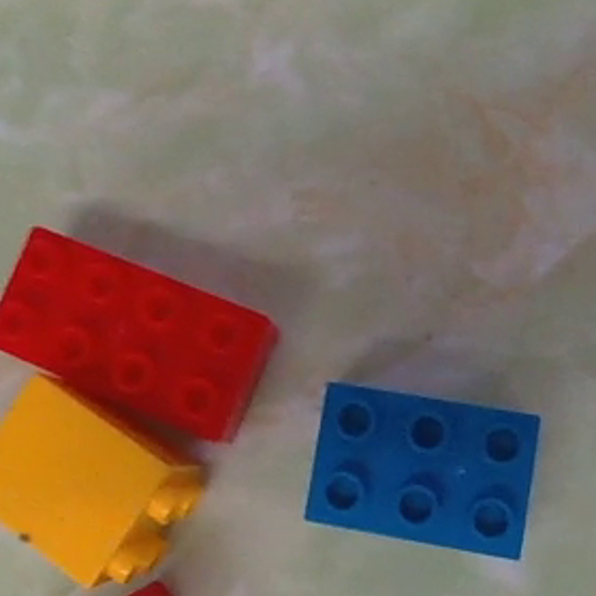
Query: To separate the yellow brick at (x=77, y=479) from the blue brick at (x=426, y=468) by inserting the gripper between them, on which side of the yellow brick at (x=77, y=479) does it enter in the image, right or left?
Result: right
Query: If the red brick at (x=131, y=334) is struck on the side facing away from the blue brick at (x=426, y=468), which way does it get knocked from the camera's view, right or left?
Result: right
Query: Which side of the frame, right or left, is free of the yellow brick at (x=77, y=479)?
Result: right
